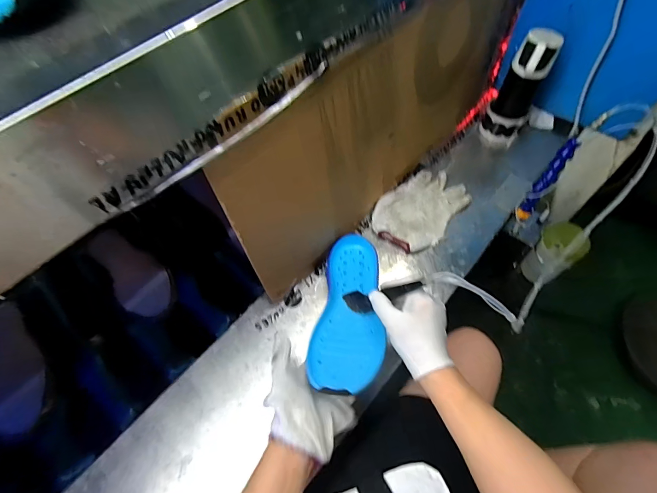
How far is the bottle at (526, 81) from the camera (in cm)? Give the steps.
Endpoints: (551, 29), (490, 147)
Real size: about 26.9 cm
Size in the image = sqrt((551 - 490)^2 + (147 - 29)^2) = 133 px
Focal length: about 350 px
Distance from the camera = focal length * real size / size in the image = 350 * 26.9 / 133 = 70.8 cm
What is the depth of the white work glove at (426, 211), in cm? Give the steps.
Endpoints: (445, 171), (389, 242)
Real size: about 17.7 cm
Size in the image = sqrt((445 - 389)^2 + (242 - 171)^2) = 90 px
Distance from the camera = focal length * real size / size in the image = 350 * 17.7 / 90 = 68.8 cm
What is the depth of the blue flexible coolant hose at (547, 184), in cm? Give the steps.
Endpoints: (578, 137), (518, 219)
Real size: about 18.7 cm
Size in the image = sqrt((578 - 518)^2 + (219 - 137)^2) = 102 px
Distance from the camera = focal length * real size / size in the image = 350 * 18.7 / 102 = 64.2 cm
